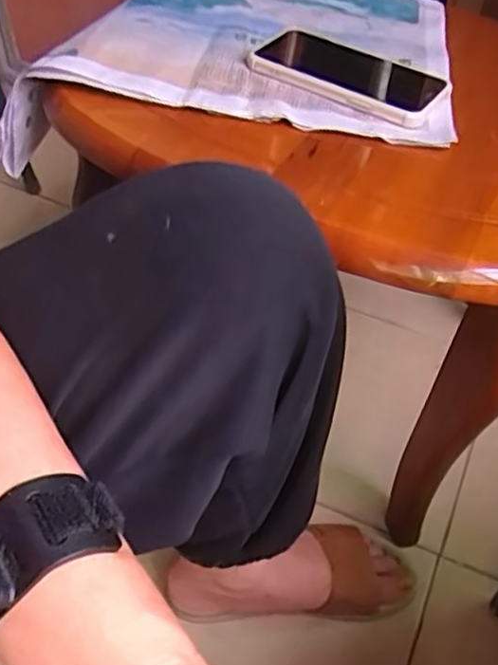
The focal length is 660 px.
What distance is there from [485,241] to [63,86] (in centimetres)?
30.9

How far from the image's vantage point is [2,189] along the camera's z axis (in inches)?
43.78

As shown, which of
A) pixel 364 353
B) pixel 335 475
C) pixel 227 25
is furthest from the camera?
pixel 364 353

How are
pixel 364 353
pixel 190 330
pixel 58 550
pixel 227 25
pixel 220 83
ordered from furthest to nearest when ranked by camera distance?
pixel 364 353
pixel 227 25
pixel 220 83
pixel 190 330
pixel 58 550

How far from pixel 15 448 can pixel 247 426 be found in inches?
3.69

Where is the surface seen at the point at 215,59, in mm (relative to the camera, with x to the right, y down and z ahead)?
(-26, -214, 542)

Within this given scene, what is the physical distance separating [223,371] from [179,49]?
356 millimetres

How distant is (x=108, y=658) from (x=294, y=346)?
0.456 feet

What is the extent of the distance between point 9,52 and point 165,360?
1061 mm

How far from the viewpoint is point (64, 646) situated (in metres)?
0.219

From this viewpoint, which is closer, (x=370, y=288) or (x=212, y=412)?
(x=212, y=412)

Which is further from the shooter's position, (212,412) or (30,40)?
(30,40)

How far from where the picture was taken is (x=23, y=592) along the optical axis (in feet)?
0.729

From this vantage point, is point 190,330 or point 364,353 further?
point 364,353

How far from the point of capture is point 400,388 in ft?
2.848

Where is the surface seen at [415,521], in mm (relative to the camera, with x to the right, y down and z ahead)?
(169, 193, 655)

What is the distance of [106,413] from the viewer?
282 mm

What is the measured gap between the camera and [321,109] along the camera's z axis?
19.42 inches

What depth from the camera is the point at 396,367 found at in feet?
2.917

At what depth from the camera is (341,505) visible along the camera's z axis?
2.361 feet

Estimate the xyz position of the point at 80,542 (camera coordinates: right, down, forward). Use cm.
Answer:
(-5.9, 7.4, 22.9)

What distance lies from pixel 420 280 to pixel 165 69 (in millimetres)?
253

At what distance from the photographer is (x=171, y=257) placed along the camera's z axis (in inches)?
10.44
